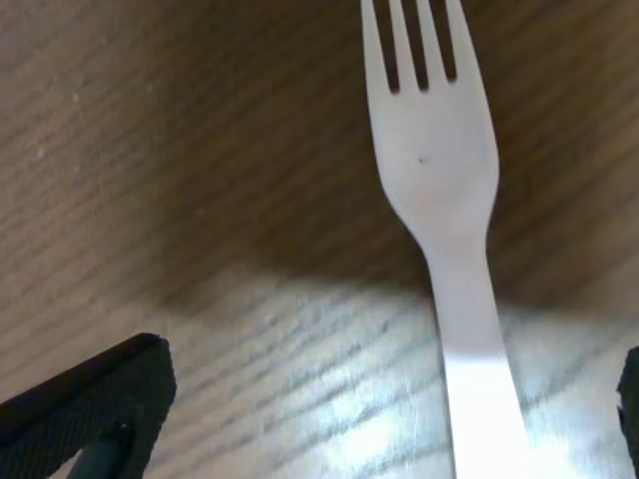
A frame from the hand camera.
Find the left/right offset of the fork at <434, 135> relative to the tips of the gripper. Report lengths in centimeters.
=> right by 0.9
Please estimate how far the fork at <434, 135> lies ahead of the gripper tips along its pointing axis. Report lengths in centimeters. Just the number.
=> 3.4
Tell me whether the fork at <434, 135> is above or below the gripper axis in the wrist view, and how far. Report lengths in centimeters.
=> up by 3.7
